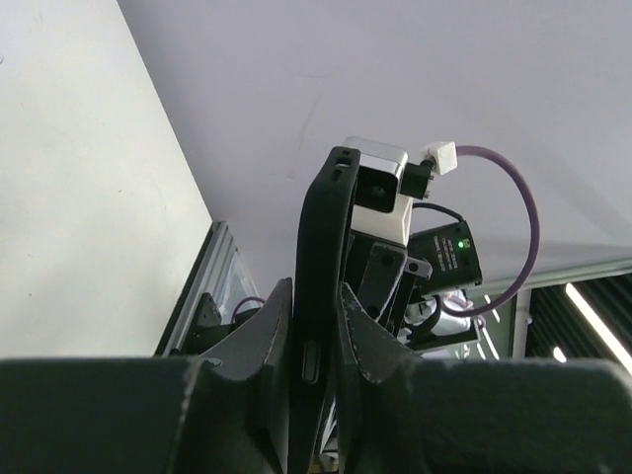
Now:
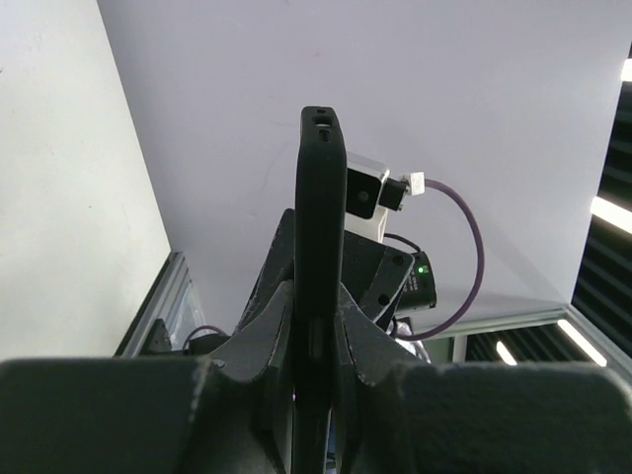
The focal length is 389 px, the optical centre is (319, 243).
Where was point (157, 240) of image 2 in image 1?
[196, 213]
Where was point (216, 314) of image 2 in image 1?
[266, 280]
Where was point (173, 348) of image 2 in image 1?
[222, 320]
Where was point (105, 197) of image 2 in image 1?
[134, 178]
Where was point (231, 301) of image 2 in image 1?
[279, 266]
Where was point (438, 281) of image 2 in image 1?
[498, 233]
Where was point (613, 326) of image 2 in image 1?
out of view
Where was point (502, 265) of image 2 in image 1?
[572, 210]
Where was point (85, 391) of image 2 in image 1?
on the gripper
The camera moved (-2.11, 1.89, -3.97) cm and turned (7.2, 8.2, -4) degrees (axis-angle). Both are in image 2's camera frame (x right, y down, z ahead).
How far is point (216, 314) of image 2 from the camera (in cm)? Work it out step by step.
Match in image 1: (266, 280)
Lens distortion: small
With the camera's turn undone = (266, 280) rotated by (-7.2, -8.2, 4) degrees = (202, 326)
Disparity in x = 202 - 216 = -14 px
Pixels from centre = 202 - 319 = -117 px
Depth = (focal length × move right - pixels from centre × move ahead) / disparity = (389 × (-2.11) - (-117) × (-3.97)) / (-14) = (-820.79 - 464.49) / (-14) = -1285.28 / (-14) = 91.8 cm
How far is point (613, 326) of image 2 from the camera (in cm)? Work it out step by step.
Match in image 1: out of view, so can't triangulate
Estimated depth ≈ 246.5 cm
